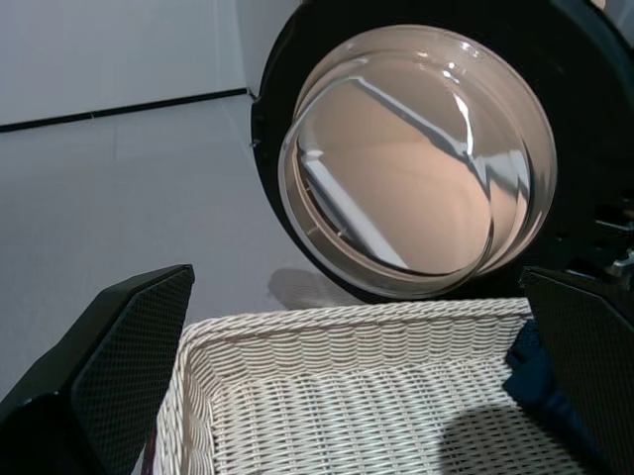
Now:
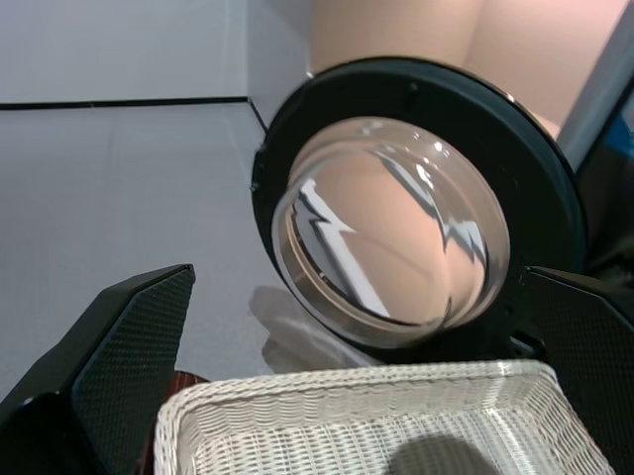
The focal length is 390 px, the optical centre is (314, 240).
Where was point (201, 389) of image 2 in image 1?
[211, 323]
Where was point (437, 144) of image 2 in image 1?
[462, 45]
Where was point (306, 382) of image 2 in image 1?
[329, 317]
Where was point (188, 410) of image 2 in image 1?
[197, 345]
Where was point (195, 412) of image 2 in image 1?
[207, 349]
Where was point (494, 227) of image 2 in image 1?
[537, 132]
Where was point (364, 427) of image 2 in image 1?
[401, 373]
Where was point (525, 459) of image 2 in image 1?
hidden
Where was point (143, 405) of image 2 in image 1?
on the gripper
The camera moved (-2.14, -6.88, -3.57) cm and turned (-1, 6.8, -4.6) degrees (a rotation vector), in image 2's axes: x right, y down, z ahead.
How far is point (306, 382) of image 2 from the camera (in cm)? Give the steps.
In image 1: (329, 317)
Lens distortion: small
With the camera's turn undone = (329, 317) rotated by (1, -6.8, 4.6) degrees = (277, 309)
Shift in y = 309 − 382 = -73 px
Pixels from centre = 309 − 240 = 69 px
Depth = (focal length × move down − pixels from centre × move ahead) / shift = (390 × (-6.88) − 69 × (-3.57)) / (-73) = (-2683.2 − (-246.33)) / (-73) = -2436.87 / (-73) = 33.4 cm
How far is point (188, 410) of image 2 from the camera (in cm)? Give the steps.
In image 1: (197, 345)
Lens distortion: small
With the camera's turn undone = (197, 345) rotated by (1, -6.8, 4.6) degrees = (137, 330)
Shift in y = 330 − 410 = -80 px
Pixels from centre = 330 − 240 = 90 px
Depth = (focal length × move down − pixels from centre × move ahead) / shift = (390 × (-6.88) − 90 × (-3.57)) / (-80) = (-2683.2 − (-321.3)) / (-80) = -2361.9 / (-80) = 29.5 cm
